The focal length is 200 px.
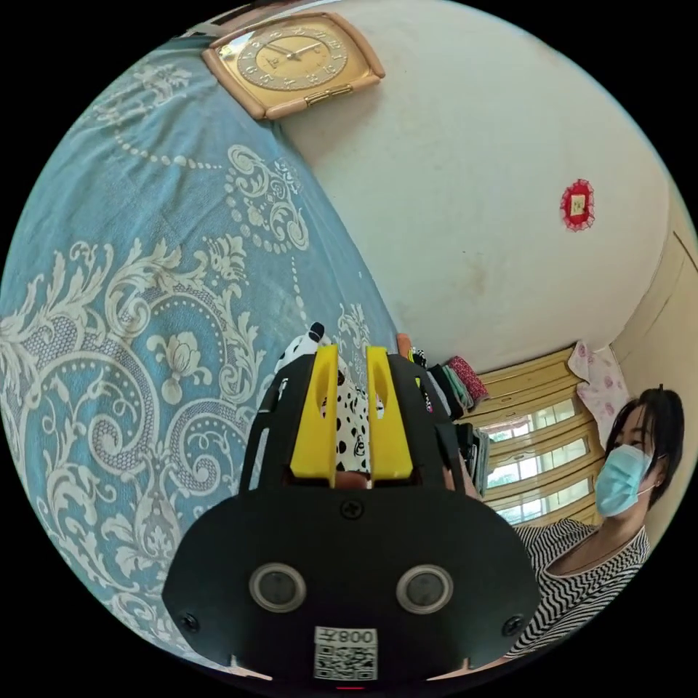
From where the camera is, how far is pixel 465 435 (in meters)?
1.372

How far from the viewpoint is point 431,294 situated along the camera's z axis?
123.9 centimetres

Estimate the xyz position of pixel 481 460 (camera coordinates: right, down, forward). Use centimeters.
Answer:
(97.6, 79.5, 123.3)

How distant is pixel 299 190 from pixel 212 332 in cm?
55.3

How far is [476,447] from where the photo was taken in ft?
4.231

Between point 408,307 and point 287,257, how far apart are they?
107.8 cm

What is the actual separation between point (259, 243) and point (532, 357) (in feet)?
9.817

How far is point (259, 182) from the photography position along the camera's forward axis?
33.5cm

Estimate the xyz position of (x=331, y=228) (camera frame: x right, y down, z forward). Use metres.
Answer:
(-0.077, -0.473, 0.680)

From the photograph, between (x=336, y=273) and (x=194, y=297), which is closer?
(x=194, y=297)

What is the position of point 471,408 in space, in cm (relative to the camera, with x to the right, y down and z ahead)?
(110.4, 49.2, 166.7)

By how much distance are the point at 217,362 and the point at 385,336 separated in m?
0.923

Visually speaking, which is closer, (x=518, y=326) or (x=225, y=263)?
(x=225, y=263)

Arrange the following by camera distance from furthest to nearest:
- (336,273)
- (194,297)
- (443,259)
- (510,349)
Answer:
(510,349) → (443,259) → (336,273) → (194,297)

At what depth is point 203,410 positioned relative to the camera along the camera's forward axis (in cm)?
18.9

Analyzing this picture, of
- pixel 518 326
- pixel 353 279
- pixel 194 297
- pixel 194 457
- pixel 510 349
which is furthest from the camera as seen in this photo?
pixel 510 349

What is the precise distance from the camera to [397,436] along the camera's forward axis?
0.238ft

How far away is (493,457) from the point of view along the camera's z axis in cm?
177.6

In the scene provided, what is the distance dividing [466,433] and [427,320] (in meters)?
0.930

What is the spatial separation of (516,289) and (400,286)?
2.951 feet

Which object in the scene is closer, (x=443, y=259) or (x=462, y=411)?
(x=443, y=259)

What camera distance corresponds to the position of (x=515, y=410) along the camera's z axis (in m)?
1.840

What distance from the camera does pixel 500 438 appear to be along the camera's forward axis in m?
1.834
